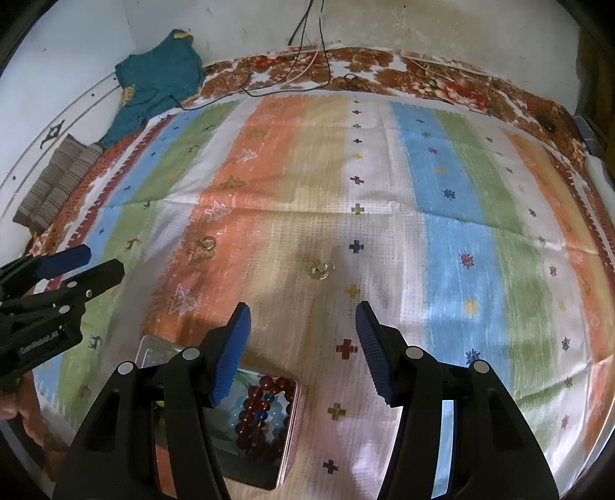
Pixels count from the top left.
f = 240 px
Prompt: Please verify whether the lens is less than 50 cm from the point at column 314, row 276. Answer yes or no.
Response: yes

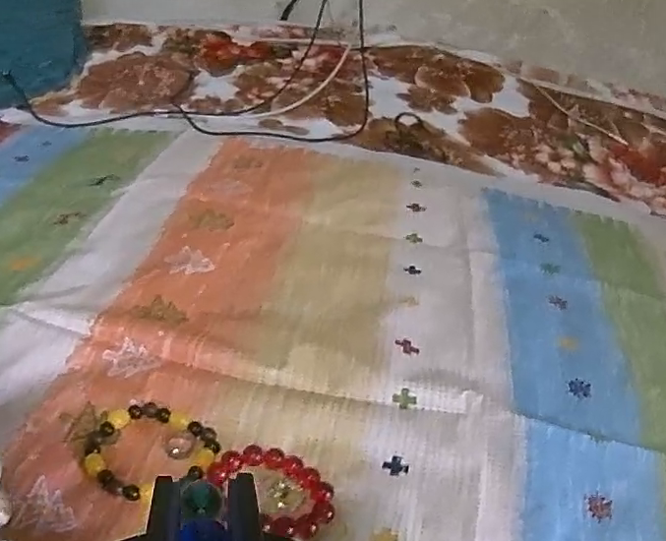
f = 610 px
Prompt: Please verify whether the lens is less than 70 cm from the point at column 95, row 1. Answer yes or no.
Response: no

